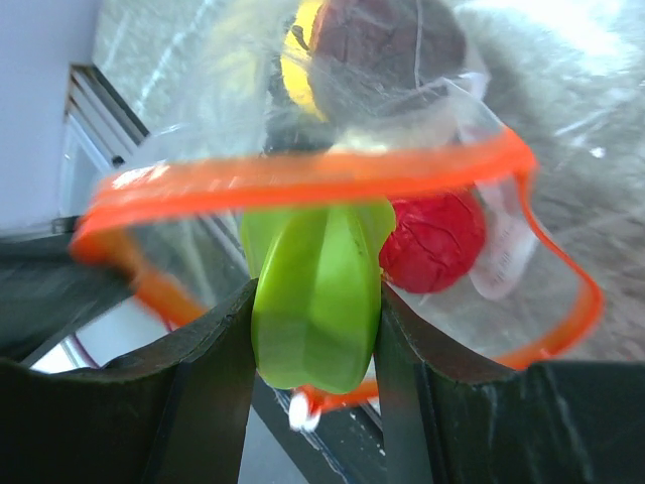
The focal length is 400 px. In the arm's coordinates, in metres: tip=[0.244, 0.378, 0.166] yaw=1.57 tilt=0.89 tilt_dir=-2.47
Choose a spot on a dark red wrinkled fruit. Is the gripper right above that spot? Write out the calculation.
Dark red wrinkled fruit: at (433, 247)
Spot straight below the gripper: (407, 251)
Gap right in the picture ≈ 0.011 m
Gap up in the picture ≈ 0.003 m
Picture right, in the arm's axes = (cos(yaw), sin(yaw)) = (cos(1.57), sin(1.57)) = (0.001, 1.000)
Picture up, in the arm's axes = (-sin(yaw), cos(yaw)) = (-1.000, 0.001)
Move = gap right × picture right + gap up × picture up = 0.011 × (0.001, 1.000) + 0.003 × (-1.000, 0.001) = (-0.003, 0.011) m
Goal = tip + move = (0.244, 0.378) + (-0.003, 0.011) = (0.241, 0.389) m
Distance to move = √((-0.003)² + 0.011²) = 0.011 m
Lined up (within 0.02 m)? 0.011 < 0.02, so yes
